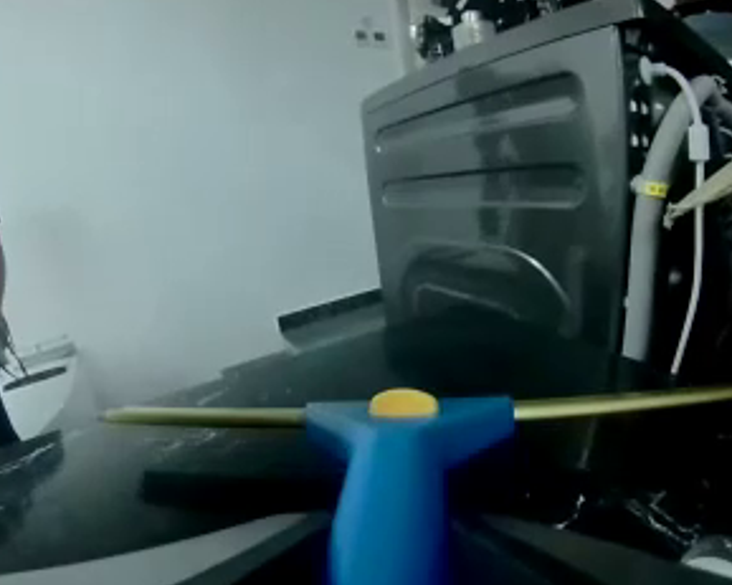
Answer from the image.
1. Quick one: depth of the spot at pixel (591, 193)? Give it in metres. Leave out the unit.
0.350
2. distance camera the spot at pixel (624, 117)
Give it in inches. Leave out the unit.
11.8
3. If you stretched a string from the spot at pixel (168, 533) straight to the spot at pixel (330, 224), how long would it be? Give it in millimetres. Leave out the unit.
1948
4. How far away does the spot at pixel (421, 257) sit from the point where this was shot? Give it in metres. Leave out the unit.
0.647
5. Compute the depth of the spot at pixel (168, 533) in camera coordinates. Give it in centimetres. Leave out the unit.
14.1
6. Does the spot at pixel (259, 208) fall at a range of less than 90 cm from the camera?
No.
